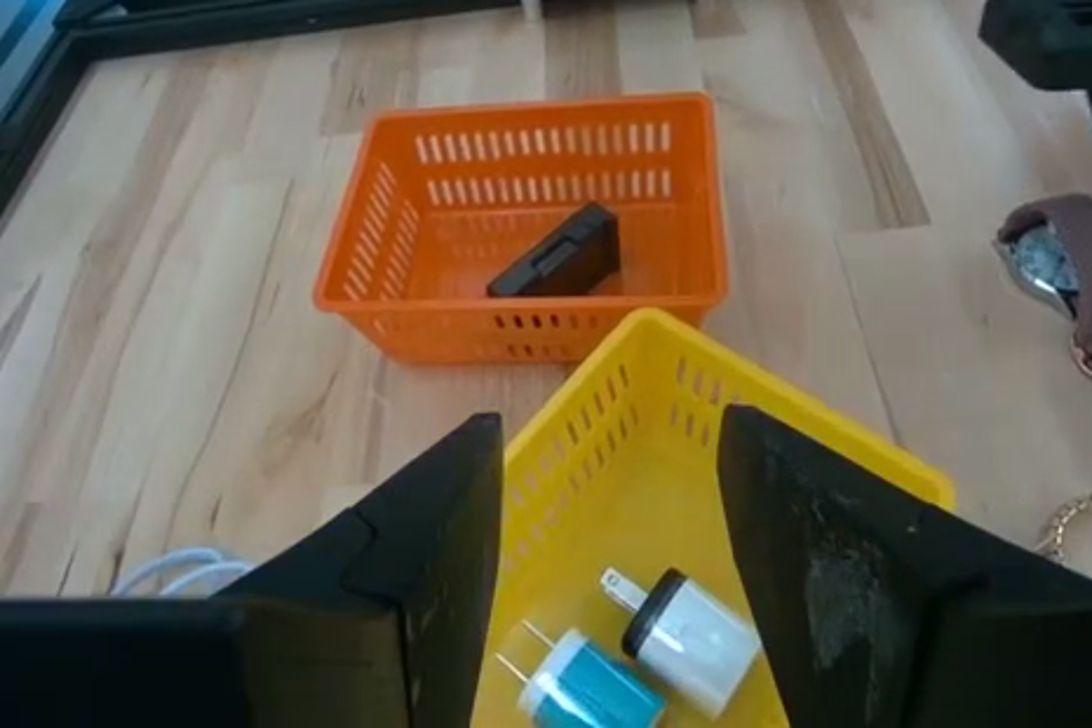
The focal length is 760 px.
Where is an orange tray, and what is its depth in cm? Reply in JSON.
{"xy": [400, 170], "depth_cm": 35.7}
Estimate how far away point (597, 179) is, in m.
0.359
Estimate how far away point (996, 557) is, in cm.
6.4
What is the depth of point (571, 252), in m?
0.320
